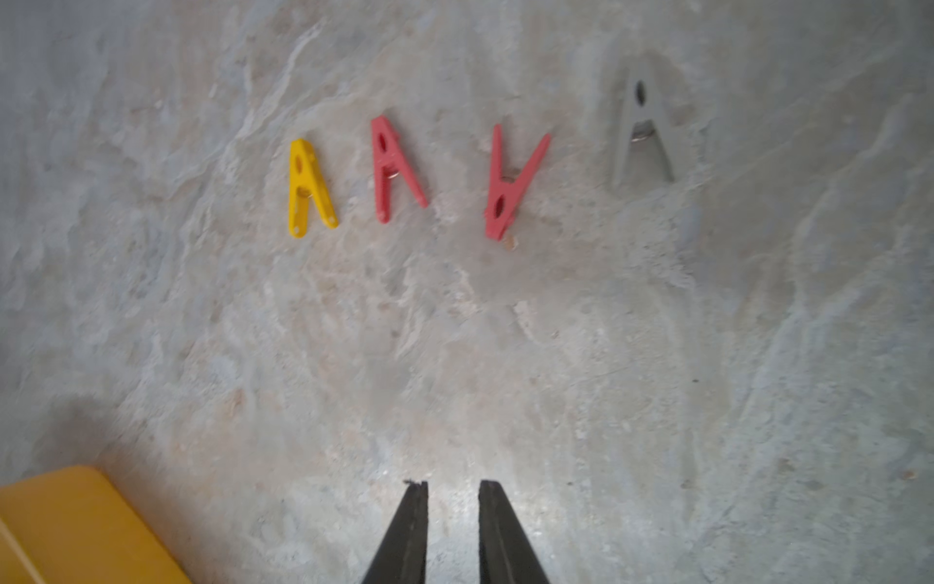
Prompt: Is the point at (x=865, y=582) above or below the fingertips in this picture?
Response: below

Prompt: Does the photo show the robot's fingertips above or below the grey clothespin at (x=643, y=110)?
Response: below

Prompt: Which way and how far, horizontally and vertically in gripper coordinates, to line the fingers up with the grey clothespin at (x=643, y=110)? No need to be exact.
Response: 4 inches right, then 4 inches up

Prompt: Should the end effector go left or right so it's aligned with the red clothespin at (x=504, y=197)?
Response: right

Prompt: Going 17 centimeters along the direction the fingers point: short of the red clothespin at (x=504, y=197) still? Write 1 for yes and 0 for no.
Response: 0

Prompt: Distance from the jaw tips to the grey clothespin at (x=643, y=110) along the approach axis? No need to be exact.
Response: 5 inches

